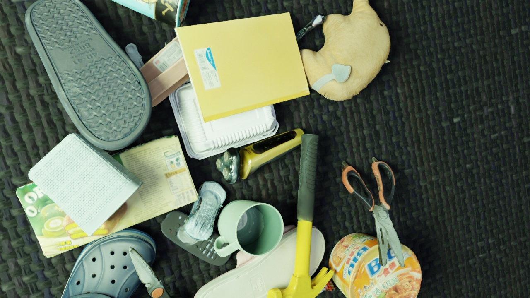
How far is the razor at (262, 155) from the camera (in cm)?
67.0
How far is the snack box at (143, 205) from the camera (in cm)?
59.8
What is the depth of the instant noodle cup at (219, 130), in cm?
64.2
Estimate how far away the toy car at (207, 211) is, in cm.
64.8
